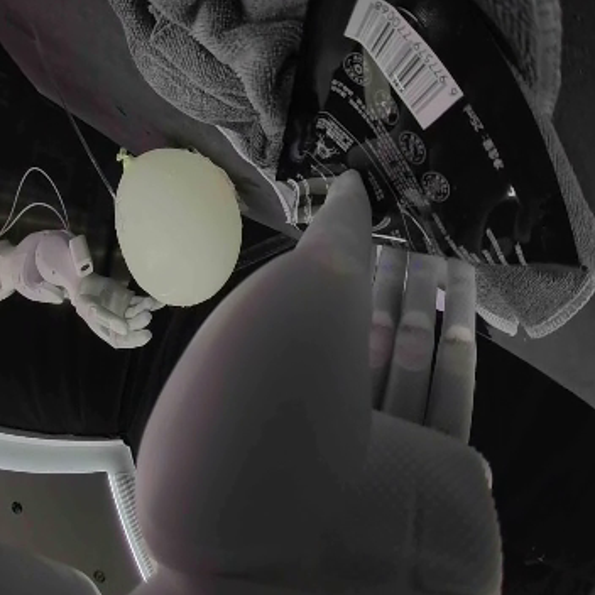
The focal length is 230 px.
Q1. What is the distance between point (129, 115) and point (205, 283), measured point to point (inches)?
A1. 8.9

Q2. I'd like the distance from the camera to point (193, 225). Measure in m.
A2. 0.235

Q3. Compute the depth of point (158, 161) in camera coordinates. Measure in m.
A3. 0.211

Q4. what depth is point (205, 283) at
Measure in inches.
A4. 10.6

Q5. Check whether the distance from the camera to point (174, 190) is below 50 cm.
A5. Yes.

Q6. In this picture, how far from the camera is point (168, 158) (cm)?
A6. 21.6

